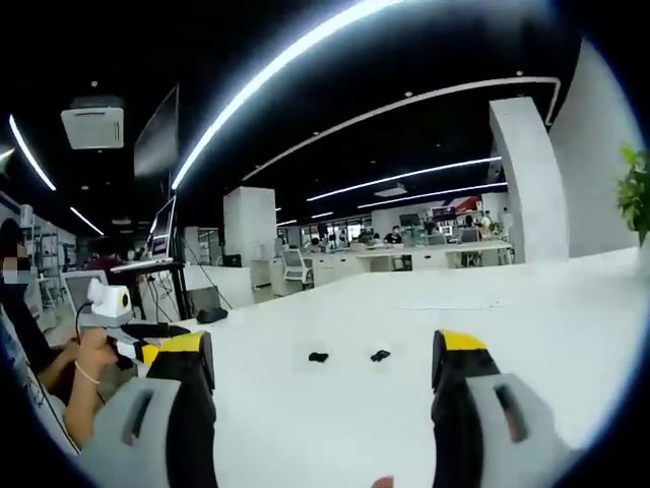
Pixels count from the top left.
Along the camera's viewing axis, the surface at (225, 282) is 2.05 m out.
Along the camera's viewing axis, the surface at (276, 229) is 5.52 m out.
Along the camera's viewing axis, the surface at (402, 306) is 0.54 m out.
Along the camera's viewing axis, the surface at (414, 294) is 0.64 m out.
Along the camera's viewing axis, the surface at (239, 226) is 4.96 m out.
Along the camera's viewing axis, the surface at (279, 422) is 0.17 m out.
